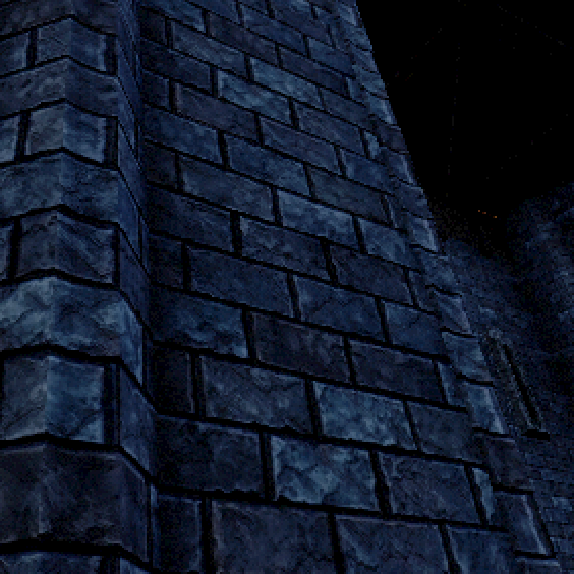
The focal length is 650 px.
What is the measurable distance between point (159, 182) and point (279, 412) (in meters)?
0.79

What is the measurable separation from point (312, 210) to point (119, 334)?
1.19m

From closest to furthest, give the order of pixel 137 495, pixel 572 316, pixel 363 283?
pixel 137 495
pixel 363 283
pixel 572 316

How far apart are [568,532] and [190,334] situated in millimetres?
8932

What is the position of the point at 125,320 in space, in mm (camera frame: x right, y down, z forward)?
(-366, 75, 1413)

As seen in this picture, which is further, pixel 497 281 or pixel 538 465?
pixel 497 281

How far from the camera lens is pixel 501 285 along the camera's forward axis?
11.9 m

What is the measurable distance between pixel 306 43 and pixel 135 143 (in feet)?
4.97

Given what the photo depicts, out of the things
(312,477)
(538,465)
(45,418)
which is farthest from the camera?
(538,465)

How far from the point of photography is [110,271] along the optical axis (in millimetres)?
1429

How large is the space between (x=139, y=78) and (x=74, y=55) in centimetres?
39

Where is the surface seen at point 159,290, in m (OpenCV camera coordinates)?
(-0.35, 0.01, 1.74)

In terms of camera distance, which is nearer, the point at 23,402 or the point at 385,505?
the point at 23,402

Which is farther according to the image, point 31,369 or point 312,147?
point 312,147

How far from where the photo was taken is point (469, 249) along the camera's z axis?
11969mm

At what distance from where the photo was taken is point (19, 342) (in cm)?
124

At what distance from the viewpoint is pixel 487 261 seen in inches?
477

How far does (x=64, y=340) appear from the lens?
1.26 meters

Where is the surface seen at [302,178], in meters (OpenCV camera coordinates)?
(0.04, -0.40, 2.46)

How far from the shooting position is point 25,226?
1413 millimetres

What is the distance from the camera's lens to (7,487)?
1.08 metres

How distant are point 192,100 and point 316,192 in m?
0.56

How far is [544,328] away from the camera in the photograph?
11.8m
